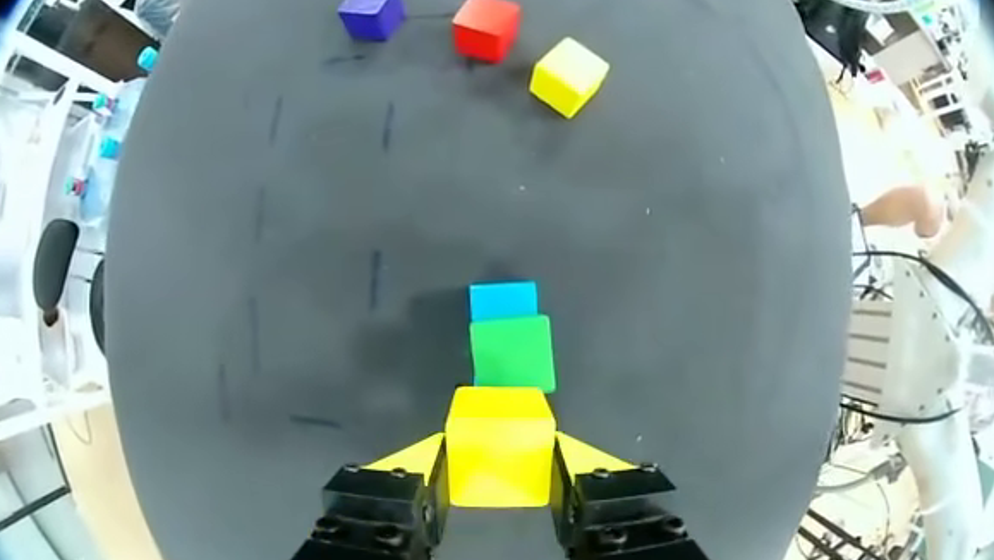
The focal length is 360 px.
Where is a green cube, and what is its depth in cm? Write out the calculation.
Position in the image: (510, 349)
Endpoints: (472, 360), (552, 352)
Size in pixels = sqrt((552 - 472)^2 + (360 - 352)^2) = 80 px
Actual size ≈ 3.0 cm
Distance = focal length * actual size / size in pixels = 360 * 3.0 / 80 = 13.5 cm
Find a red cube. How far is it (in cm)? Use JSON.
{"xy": [488, 19], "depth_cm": 15.9}
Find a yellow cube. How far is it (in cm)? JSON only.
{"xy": [572, 71], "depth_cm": 16.1}
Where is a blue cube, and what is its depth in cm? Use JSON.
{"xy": [373, 11], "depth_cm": 15.6}
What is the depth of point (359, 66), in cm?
18.7
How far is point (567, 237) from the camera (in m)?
0.194
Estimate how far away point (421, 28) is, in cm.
18.8
